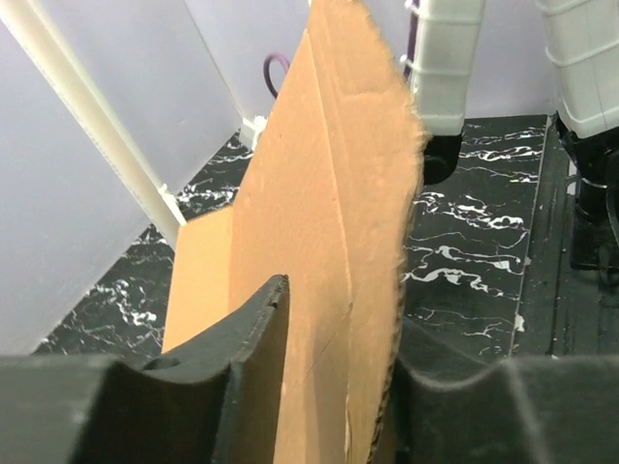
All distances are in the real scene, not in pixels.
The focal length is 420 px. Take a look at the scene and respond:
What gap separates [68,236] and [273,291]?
743mm

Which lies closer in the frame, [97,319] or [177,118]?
[97,319]

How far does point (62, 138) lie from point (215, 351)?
781mm

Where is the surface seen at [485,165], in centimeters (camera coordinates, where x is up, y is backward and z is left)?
(10.6, -65.6, -28.1)

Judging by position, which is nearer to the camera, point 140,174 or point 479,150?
point 140,174

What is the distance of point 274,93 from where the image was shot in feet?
3.208

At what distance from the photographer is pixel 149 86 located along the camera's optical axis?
0.858m

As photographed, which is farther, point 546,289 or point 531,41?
point 531,41

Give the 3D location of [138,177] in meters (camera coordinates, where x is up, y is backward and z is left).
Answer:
(0.059, -0.458, 0.184)

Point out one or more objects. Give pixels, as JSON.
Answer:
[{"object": "box", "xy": [331, 192]}]

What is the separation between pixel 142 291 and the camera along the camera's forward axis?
28.23 inches

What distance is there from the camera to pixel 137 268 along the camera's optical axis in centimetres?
77.2

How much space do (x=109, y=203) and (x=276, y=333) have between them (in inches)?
31.03

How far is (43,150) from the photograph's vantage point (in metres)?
0.702

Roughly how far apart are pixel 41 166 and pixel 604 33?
2.574ft

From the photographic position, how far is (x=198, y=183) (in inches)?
36.84

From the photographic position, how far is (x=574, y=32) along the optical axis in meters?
0.355

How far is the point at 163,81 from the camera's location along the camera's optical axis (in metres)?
0.883
